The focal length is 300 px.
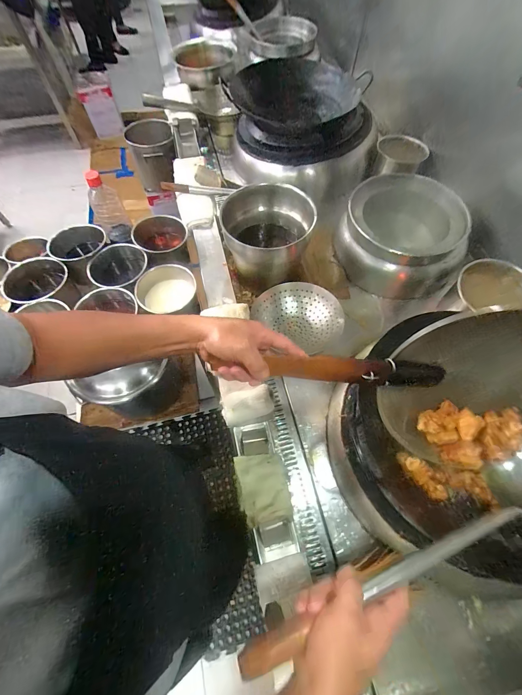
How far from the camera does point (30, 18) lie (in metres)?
1.484

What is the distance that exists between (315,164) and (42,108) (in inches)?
80.55

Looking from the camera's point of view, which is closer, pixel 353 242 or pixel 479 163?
pixel 353 242

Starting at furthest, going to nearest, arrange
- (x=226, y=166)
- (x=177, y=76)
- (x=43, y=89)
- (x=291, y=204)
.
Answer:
(x=43, y=89)
(x=177, y=76)
(x=226, y=166)
(x=291, y=204)

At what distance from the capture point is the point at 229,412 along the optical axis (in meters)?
0.605

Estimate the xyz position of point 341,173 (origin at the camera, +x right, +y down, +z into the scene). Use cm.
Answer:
(27.7, -60.3, 102.1)

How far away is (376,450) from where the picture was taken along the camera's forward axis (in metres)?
0.558

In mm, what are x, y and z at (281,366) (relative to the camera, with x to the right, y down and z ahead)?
(31, 29, 437)

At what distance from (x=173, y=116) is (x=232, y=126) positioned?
233 mm

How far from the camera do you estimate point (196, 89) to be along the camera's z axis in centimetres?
127.5

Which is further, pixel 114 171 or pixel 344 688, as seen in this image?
pixel 114 171

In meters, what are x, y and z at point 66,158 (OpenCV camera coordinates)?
(-1.266, -1.230, 1.918)

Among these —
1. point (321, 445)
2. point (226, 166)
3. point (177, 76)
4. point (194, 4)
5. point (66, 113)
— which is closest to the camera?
point (321, 445)

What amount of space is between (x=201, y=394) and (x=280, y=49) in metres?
1.631

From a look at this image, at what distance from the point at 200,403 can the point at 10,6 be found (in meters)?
2.203

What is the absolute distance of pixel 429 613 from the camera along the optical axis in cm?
55.6

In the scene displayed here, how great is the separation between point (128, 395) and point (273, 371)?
0.757m

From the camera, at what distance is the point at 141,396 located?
1207mm

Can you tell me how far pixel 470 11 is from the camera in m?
0.830

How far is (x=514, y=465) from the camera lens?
0.444 m

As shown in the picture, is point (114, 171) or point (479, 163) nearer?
point (479, 163)

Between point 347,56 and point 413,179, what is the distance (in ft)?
2.893

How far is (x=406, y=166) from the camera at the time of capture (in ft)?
3.273
